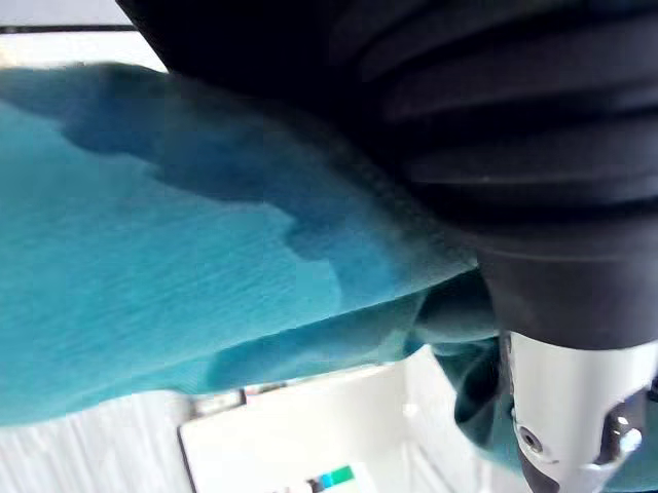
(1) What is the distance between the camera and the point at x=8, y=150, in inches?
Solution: The z-distance from the camera to the point at x=8, y=150 is 1.9 inches.
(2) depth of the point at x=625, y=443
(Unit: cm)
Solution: The distance between the lens and the point at x=625, y=443 is 7.0 centimetres.
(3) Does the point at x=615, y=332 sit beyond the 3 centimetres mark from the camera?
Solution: Yes
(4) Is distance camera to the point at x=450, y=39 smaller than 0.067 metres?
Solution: Yes
